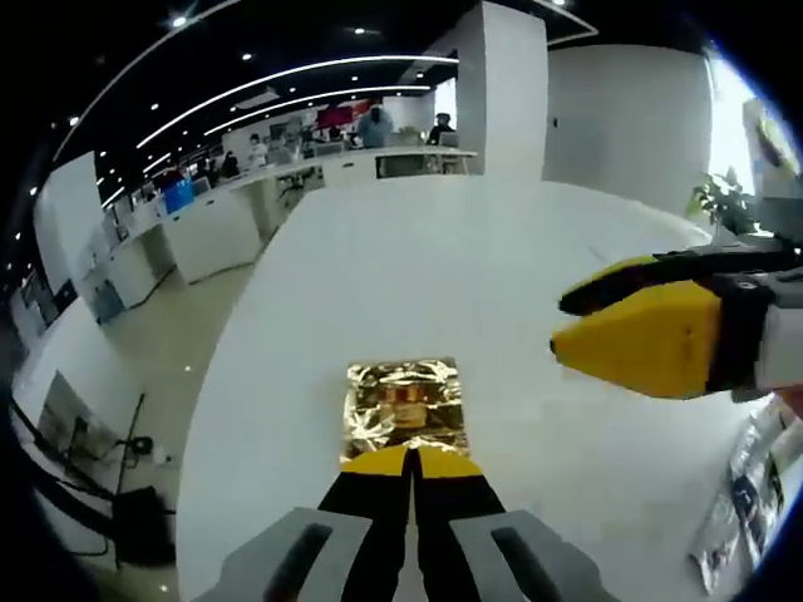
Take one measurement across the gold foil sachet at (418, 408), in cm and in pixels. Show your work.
Actual size ≈ 6.4 cm
Edges: (344, 412), (461, 406)
Size in pixels = √((461 − 344)² + (412 − 406)²) = 117 px
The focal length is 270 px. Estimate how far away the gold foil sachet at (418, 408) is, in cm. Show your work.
Depth = focal length × actual size ÷ size in pixels = 270 × 6.4 ÷ 117 = 14.8 cm
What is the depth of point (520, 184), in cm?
62.0
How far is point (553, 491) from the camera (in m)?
0.096
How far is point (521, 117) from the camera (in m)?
1.663
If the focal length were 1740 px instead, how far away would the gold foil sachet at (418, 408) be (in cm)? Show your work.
Depth = focal length × actual size ÷ size in pixels = 1740 × 6.4 ÷ 117 = 95.2 cm
